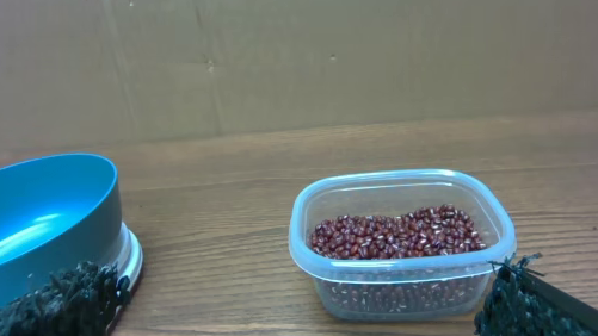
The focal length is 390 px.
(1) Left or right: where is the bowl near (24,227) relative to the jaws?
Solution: left
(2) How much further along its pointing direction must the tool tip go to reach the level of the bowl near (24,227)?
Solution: approx. 23 cm
